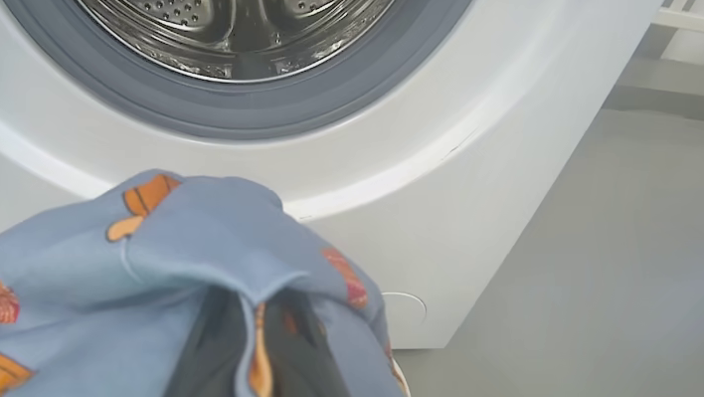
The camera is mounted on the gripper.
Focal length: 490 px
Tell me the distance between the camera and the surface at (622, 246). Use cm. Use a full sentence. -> Looking through the camera, the surface at (622, 246) is about 91 cm away.
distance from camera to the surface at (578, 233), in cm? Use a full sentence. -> The surface at (578, 233) is at a depth of 91 cm.
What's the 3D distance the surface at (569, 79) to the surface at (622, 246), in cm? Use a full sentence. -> The actual distance between the surface at (569, 79) and the surface at (622, 246) is close to 63 cm.
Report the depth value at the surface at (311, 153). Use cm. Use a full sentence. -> Seen from the camera, the surface at (311, 153) lies at a depth of 40 cm.
